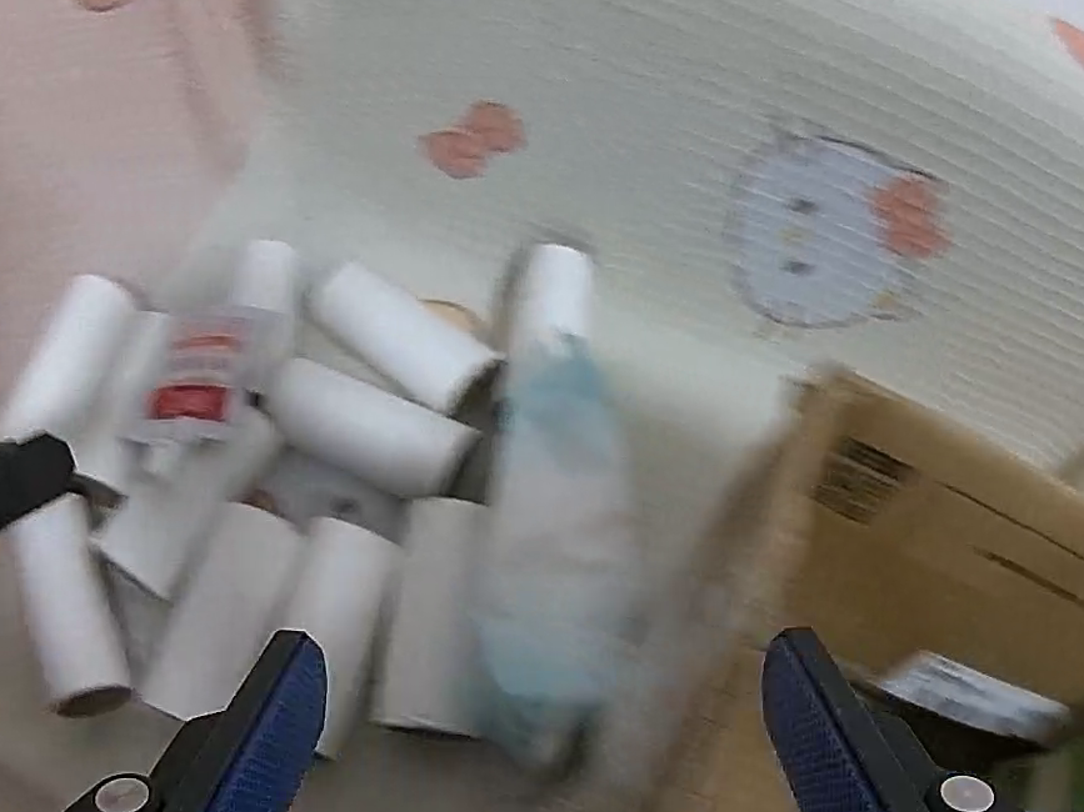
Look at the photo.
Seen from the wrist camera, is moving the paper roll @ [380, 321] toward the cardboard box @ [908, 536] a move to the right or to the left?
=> right
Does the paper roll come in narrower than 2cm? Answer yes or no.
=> no
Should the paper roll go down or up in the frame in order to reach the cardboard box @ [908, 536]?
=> down
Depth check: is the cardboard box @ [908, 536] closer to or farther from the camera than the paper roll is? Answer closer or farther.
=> closer
